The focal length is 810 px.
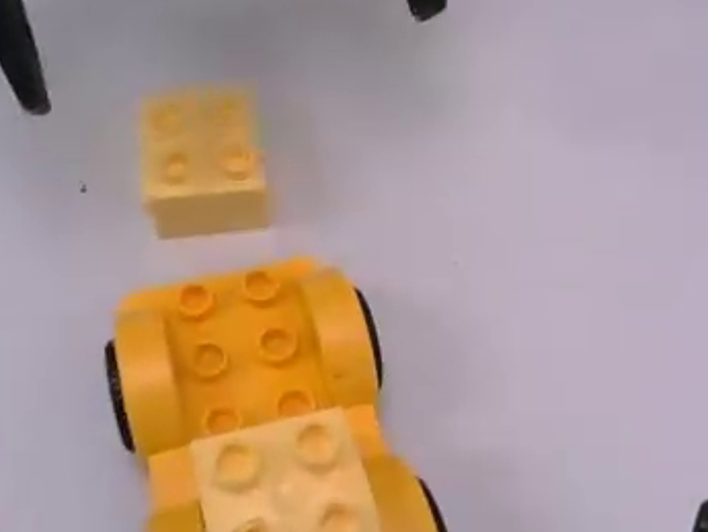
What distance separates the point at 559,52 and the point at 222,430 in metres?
0.176

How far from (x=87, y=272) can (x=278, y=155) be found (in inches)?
2.61

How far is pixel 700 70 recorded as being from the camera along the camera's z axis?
0.274 meters

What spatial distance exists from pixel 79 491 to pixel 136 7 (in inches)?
6.56

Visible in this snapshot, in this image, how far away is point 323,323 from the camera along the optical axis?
0.178 meters

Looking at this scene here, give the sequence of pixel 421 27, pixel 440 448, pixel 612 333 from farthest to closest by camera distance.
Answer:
1. pixel 421 27
2. pixel 612 333
3. pixel 440 448

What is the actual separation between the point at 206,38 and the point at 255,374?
0.134 m

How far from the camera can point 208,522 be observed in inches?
5.65

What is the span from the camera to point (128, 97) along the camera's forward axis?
0.249m

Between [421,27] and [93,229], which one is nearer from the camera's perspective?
[93,229]

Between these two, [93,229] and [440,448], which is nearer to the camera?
[440,448]

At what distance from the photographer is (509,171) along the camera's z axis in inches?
9.62

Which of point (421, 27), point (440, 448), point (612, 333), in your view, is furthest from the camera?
point (421, 27)

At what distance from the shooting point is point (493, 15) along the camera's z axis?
11.06 inches

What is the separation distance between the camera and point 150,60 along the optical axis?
258 millimetres

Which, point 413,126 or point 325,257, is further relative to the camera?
point 413,126

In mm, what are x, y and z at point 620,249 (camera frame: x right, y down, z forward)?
(75, -5, 232)

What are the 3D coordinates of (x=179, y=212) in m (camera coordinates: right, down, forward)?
(-0.047, -0.014, 0.213)

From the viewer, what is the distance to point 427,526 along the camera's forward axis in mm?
156

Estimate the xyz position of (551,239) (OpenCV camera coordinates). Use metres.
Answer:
(0.055, -0.008, 0.232)

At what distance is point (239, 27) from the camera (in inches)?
10.58

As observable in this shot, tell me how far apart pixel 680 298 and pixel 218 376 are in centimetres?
12.8

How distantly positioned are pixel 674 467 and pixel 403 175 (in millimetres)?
106
